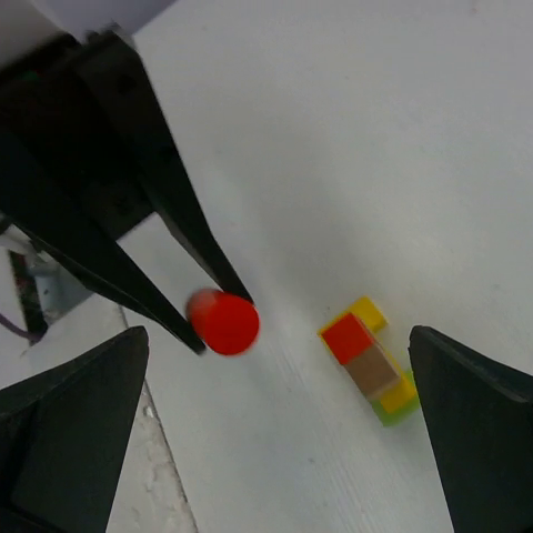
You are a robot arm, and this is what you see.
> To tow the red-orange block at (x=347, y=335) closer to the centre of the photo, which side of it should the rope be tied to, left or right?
left
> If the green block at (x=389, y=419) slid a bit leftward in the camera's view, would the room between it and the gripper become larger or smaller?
smaller
